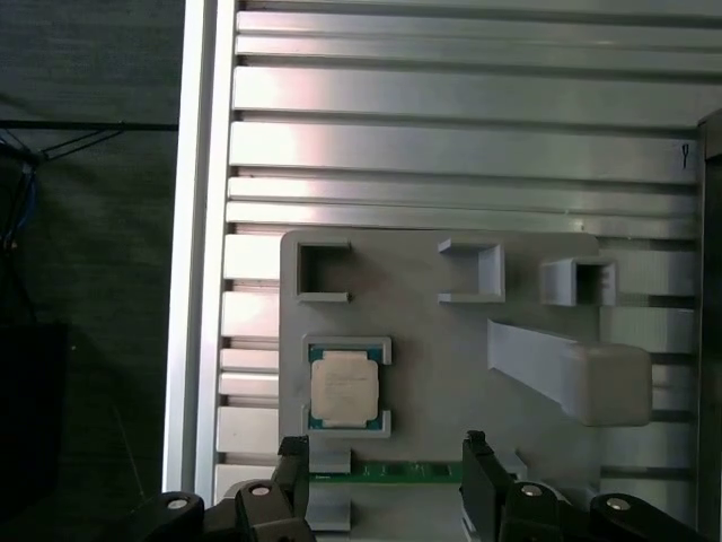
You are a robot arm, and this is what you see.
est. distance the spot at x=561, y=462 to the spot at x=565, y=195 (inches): 7.2
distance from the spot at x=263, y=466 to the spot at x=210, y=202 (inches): 7.3
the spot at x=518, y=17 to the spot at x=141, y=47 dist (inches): 47.9
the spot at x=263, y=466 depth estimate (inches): 11.9
